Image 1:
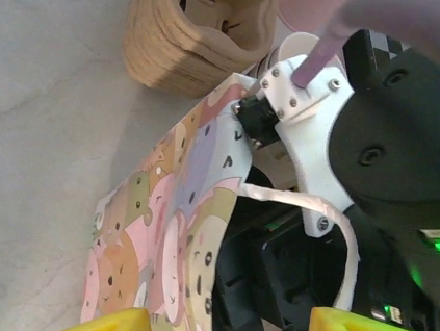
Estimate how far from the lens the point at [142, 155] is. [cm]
42.0cm.
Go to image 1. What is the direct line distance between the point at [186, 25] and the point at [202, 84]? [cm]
8.0cm.
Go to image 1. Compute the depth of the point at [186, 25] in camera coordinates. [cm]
31.5cm.
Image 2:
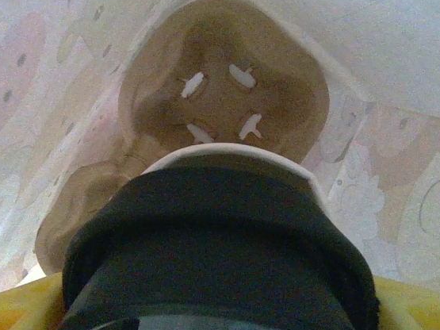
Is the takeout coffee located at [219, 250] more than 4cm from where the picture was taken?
Yes.
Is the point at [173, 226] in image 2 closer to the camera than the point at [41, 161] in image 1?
Yes.
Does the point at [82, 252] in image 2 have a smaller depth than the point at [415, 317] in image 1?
Yes.
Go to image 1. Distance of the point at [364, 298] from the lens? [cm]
16.1cm.
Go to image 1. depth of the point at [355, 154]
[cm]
10.2cm.
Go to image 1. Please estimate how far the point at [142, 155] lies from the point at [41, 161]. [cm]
9.6cm.
